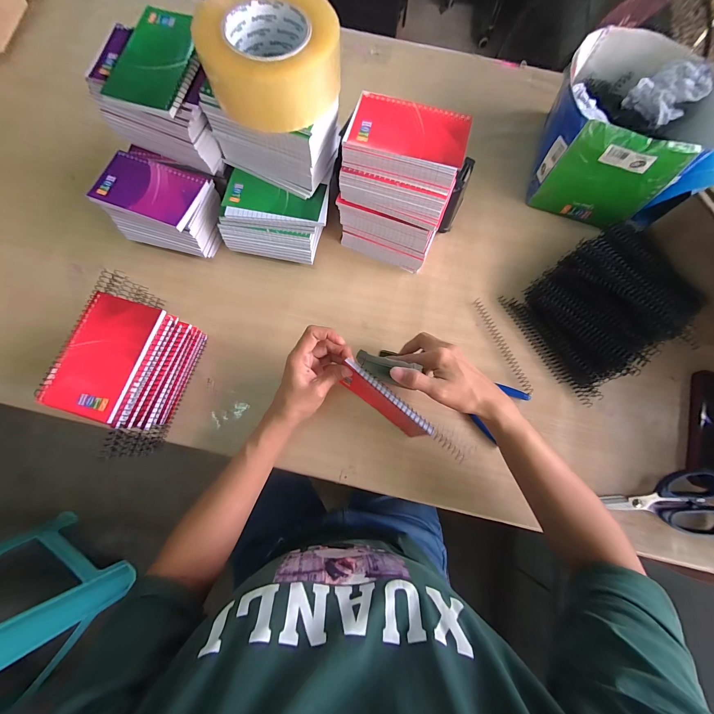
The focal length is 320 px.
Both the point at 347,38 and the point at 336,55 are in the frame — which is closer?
the point at 336,55

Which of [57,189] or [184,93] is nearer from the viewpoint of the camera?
[184,93]

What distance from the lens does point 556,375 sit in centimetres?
46.1

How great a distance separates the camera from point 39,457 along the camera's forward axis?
1.616m

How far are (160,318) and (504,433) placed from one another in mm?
400

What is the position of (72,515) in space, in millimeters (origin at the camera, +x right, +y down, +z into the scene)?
(-1113, 619, 1233)

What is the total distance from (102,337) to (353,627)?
366 millimetres

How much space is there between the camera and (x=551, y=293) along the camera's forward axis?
455 millimetres

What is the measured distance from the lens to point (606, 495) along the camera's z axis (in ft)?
1.395

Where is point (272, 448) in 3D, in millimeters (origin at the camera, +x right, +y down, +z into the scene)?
(-100, 109, 375)

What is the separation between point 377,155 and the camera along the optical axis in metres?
0.355

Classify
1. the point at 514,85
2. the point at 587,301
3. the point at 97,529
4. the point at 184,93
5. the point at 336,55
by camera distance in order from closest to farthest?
the point at 336,55, the point at 184,93, the point at 587,301, the point at 514,85, the point at 97,529

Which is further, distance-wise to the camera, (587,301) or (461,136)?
(587,301)

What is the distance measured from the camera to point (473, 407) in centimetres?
33.8

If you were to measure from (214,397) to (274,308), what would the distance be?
6.00 inches

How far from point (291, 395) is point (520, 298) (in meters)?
0.373

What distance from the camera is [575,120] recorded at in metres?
0.429

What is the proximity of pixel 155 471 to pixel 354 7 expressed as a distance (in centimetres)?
249.2

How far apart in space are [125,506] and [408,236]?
152.3cm

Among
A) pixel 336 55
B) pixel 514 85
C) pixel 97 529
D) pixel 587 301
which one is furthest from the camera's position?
pixel 97 529

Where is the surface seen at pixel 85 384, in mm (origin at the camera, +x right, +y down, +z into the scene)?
(-287, 29, 333)

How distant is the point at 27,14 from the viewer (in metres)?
0.630

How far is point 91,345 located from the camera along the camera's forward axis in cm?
34.2
